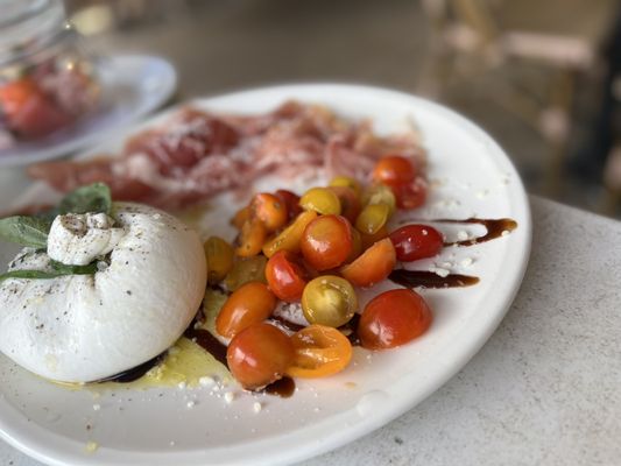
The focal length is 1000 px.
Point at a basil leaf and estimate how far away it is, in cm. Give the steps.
Pixel: (87, 199)
Opposite edges: (58, 206), (110, 196)
Size in the image = sqrt((110 - 58)^2 + (206 - 196)^2) = 53 px
True size: about 2.2 cm
Distance from the camera = focal length * true size / size in the image = 1000 * 2.2 / 53 = 41.5 cm
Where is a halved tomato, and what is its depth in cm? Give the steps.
Pixel: (319, 352)
Opposite edges: (287, 369), (350, 343)
Size in the image = sqrt((350 - 287)^2 + (369 - 343)^2) = 68 px
True size: about 2.5 cm
Distance from the camera = focal length * true size / size in the image = 1000 * 2.5 / 68 = 36.8 cm
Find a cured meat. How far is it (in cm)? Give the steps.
Pixel: (227, 154)
Opposite edges: (32, 175), (413, 133)
Size in the image = sqrt((413 - 32)^2 + (175 - 133)^2) = 383 px
True size: about 18.9 cm
Distance from the camera = focal length * true size / size in the image = 1000 * 18.9 / 383 = 49.3 cm
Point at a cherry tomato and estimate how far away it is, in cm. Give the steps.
Pixel: (394, 319)
Opposite edges: (359, 334), (427, 304)
Size in the image = sqrt((427 - 359)^2 + (334 - 304)^2) = 74 px
True size: about 2.7 cm
Distance from the camera = focal length * true size / size in the image = 1000 * 2.7 / 74 = 36.5 cm
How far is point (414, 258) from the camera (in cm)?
39.4
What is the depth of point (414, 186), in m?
0.434
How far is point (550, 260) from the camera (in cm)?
39.5
